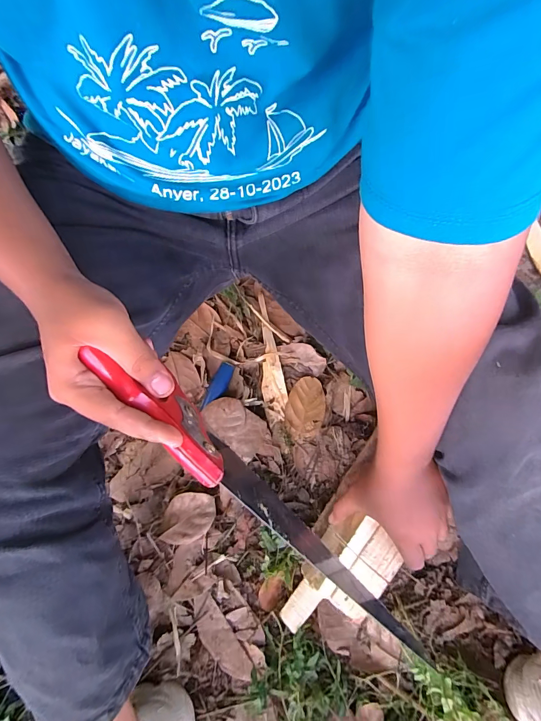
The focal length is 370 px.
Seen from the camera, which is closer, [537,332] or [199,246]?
[537,332]

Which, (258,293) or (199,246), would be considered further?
(258,293)

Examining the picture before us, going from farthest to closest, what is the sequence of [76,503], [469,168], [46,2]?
[76,503] > [46,2] > [469,168]

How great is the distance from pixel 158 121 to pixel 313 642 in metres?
0.61

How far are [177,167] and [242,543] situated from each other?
0.49m

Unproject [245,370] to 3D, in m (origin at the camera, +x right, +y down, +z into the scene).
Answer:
(-0.040, 0.015, 0.591)

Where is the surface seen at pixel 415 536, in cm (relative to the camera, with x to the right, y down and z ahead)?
(15.3, 18.6, 39.5)

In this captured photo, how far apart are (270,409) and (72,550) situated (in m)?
0.32

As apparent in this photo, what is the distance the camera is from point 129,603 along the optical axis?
1.452ft

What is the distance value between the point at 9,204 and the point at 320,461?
1.585ft

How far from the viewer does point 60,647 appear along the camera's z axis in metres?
0.35

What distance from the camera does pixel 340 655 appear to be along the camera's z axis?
0.50 metres

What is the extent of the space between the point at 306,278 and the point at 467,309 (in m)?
0.19

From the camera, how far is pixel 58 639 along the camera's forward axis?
1.152 ft

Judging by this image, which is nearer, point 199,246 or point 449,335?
point 449,335

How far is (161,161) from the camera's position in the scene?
0.886 ft

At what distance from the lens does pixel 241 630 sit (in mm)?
516

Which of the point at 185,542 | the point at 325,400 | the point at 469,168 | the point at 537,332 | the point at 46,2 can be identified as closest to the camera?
the point at 469,168

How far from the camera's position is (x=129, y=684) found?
42.7cm

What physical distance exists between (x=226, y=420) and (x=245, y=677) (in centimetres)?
34.5

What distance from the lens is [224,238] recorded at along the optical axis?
34.8 centimetres

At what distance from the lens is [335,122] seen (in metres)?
0.27

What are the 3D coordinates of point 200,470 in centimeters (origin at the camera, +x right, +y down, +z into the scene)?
(-5.1, 8.0, 27.1)
